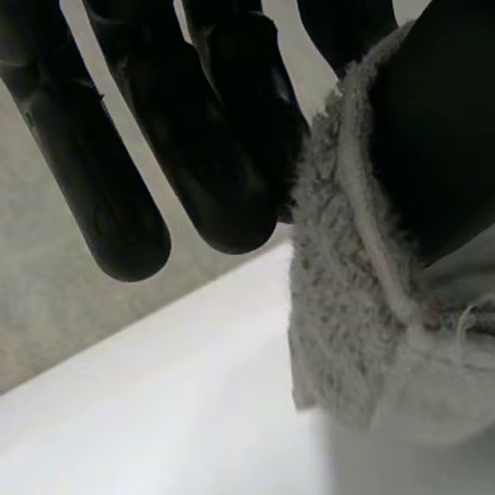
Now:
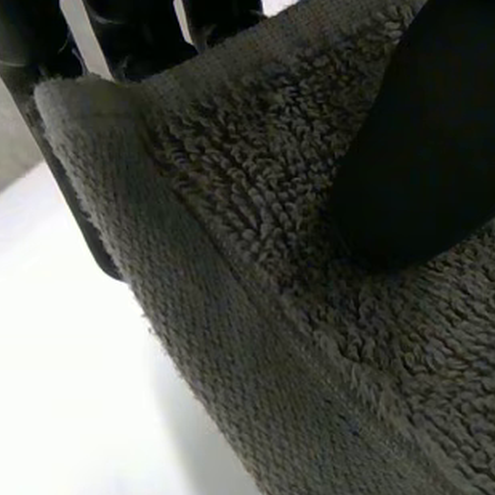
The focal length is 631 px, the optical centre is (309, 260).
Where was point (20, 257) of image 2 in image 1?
[125, 401]
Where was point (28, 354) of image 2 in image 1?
[122, 489]
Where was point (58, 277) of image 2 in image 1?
[152, 429]
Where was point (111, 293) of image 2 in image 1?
[189, 455]
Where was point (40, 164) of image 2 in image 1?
[150, 314]
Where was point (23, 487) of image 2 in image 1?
out of view
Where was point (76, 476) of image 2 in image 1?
out of view
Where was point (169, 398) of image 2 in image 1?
out of view
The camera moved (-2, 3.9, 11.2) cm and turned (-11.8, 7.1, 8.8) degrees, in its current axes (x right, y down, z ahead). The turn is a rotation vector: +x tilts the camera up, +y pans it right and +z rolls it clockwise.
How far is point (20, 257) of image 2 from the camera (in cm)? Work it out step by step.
In image 1: (125, 401)
Lens distortion: small
Corrected for the turn = (125, 401) rotated by (11.8, -7.1, -8.8) degrees = (58, 305)
Parallax in y = 305 - 257 = 48 px
Pixels from centre = 305 - 260 = 45 px
Depth = (focal length · move down - pixels from centre · move ahead) / parallax = (631 · 3.9 - 45 · 11.2) / 48 = (2460.9 - 504) / 48 = 1956.9 / 48 = 40.8 cm
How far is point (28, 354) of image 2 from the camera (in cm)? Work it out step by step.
In image 1: (122, 489)
Lens distortion: small
Corrected for the turn = (122, 489) rotated by (11.8, -7.1, -8.8) degrees = (74, 388)
Parallax in x = 74 - 28 = 46 px
Pixels from centre = 74 - 309 = -235 px
Depth = (focal length · move right - pixels from centre · move ahead) / parallax = (631 · (-2) - (-235) · 11.2) / 46 = (-1262 - (-2632)) / 46 = 1370 / 46 = 29.8 cm
